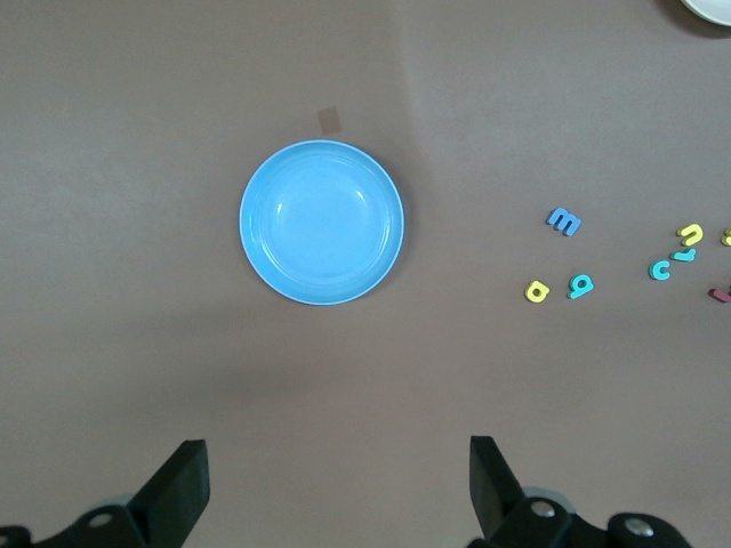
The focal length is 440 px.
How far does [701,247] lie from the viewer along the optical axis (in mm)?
559

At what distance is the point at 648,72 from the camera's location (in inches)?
20.68

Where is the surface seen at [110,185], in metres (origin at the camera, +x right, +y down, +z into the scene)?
(-0.324, -0.117, 0.550)

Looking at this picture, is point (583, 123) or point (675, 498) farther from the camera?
point (675, 498)

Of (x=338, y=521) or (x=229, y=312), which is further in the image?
(x=338, y=521)

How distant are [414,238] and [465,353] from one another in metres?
0.167

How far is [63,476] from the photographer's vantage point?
0.616 meters

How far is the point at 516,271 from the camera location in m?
0.566

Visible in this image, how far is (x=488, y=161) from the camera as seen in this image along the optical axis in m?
0.543

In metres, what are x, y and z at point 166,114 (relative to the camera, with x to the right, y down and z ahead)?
(-0.247, -0.200, 0.535)

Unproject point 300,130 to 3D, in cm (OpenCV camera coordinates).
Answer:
(-8.3, -18.1, 53.8)

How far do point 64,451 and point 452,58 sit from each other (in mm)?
730

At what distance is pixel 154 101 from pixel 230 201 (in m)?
0.148

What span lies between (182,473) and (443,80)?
1.694 ft

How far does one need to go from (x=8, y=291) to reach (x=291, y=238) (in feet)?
1.248

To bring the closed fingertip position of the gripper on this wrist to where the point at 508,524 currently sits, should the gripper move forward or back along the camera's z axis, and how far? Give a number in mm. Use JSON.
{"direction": "back", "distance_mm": 63}

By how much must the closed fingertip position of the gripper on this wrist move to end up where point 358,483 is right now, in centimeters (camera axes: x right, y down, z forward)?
(-0.5, 22.4, 45.2)

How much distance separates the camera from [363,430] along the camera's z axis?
0.603 metres

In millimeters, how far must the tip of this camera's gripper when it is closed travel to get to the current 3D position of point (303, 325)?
421

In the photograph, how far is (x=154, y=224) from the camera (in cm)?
55.7

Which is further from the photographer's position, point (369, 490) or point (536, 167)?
point (369, 490)

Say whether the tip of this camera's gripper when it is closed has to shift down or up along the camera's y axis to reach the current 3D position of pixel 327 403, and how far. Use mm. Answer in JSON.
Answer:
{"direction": "down", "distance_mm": 106}

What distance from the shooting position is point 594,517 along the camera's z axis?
62.4 centimetres

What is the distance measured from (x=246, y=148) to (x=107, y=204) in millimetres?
190

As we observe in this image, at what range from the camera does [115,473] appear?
61.5cm
